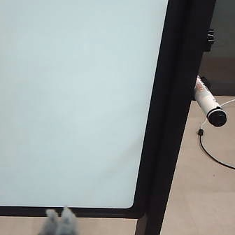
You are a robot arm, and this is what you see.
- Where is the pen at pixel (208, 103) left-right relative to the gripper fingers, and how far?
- Right: 11.3 centimeters.
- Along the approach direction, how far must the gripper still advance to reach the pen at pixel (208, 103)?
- Approximately 18.1 centimeters.
